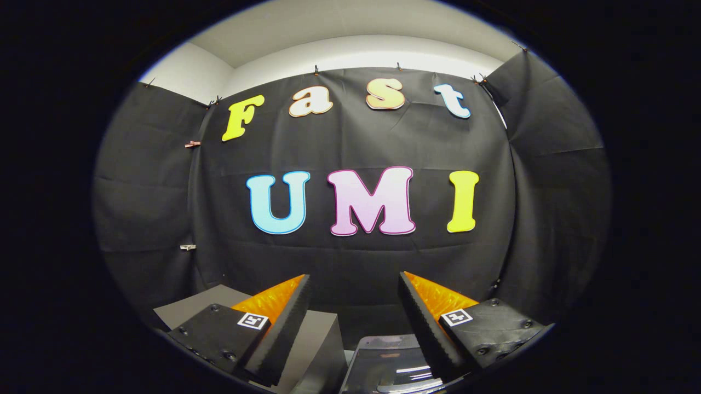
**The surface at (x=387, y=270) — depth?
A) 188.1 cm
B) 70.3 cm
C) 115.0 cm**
B

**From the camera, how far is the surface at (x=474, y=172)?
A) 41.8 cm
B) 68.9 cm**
B

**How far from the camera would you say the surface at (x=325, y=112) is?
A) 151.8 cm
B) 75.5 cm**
B

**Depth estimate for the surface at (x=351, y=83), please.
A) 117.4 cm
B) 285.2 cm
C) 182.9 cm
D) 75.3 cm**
D

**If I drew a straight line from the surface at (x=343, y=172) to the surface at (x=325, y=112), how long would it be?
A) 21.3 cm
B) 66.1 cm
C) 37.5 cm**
C

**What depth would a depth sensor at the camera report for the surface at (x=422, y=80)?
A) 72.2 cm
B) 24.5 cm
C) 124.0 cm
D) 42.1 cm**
A

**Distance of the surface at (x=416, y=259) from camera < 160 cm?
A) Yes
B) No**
A

